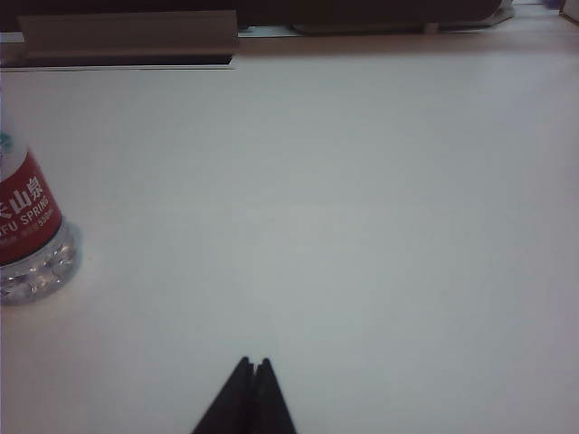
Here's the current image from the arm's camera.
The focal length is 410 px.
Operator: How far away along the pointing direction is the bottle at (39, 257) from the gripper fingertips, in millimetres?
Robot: Roughly 137 millimetres
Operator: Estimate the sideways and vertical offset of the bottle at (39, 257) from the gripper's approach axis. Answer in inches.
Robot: 5.9 inches to the left and 2.8 inches down
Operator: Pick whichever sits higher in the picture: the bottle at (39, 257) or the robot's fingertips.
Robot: The bottle at (39, 257)
